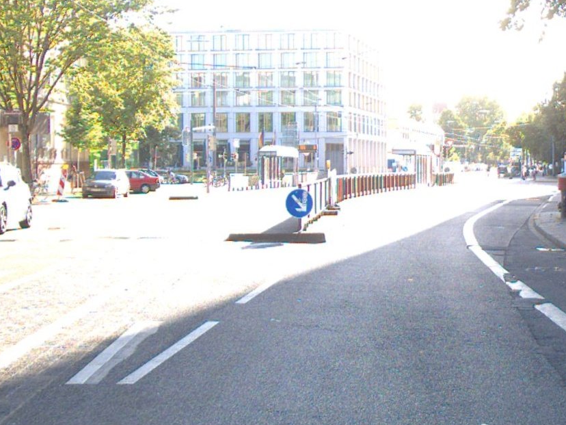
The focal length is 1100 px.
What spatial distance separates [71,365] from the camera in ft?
29.2

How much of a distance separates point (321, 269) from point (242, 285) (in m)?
2.59

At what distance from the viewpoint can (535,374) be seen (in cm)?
847

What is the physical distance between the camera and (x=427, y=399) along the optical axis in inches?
298

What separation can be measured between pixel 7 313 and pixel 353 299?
3.85 meters

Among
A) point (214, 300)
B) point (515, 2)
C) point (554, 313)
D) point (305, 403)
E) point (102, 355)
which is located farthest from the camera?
point (515, 2)

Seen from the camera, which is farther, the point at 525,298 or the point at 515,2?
the point at 515,2

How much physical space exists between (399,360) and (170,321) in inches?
121

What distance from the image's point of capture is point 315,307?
40.6 ft

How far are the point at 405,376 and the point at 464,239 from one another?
662 inches

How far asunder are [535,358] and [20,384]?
4114 mm

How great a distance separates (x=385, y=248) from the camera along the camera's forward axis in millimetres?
21353

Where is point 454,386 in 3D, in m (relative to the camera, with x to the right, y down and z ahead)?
(1.24, 1.21, 8.01)

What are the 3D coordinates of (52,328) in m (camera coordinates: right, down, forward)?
(-2.15, 1.04, 10.89)

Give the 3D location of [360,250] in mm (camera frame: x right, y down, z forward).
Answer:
(1463, 683, 20765)

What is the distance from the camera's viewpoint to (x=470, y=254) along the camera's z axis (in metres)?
20.5

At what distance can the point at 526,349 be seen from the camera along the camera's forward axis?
9749 mm

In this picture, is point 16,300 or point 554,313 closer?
point 554,313

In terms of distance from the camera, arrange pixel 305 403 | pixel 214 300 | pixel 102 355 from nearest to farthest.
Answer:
pixel 305 403
pixel 102 355
pixel 214 300

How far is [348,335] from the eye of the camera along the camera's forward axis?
10.5 metres

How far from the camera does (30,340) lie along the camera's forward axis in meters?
10.1

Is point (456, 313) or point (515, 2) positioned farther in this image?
point (515, 2)

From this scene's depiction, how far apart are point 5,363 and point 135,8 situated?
43.4 meters
